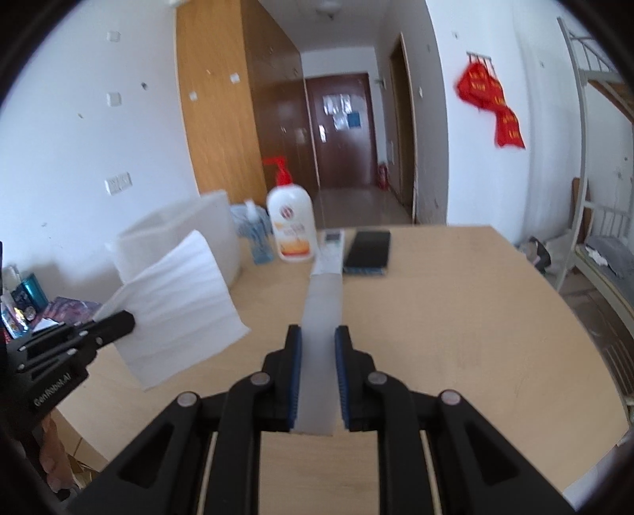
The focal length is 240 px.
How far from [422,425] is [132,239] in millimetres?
374

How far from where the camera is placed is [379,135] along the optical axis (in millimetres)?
3434

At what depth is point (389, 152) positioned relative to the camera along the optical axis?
325.5cm

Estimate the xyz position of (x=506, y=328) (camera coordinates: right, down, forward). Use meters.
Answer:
(0.254, 0.079, 0.248)

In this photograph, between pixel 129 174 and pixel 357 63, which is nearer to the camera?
pixel 129 174

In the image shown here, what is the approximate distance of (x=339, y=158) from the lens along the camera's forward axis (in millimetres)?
3724

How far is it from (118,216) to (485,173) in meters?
2.271

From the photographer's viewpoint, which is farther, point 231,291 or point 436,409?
point 231,291

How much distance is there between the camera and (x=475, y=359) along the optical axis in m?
0.224

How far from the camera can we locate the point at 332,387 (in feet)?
0.349

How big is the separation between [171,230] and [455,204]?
167.6cm

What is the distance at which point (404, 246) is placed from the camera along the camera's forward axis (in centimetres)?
46.9

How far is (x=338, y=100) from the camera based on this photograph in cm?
319.8

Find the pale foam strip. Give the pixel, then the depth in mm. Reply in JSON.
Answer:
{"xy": [323, 300], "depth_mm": 143}

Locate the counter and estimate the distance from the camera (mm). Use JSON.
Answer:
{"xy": [455, 300], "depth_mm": 314}

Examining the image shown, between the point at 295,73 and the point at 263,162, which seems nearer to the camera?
the point at 263,162

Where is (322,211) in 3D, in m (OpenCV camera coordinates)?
(0.066, -0.746, 3.036)

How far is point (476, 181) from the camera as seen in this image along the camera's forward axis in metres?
1.315

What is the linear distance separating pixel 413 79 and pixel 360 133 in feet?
6.604
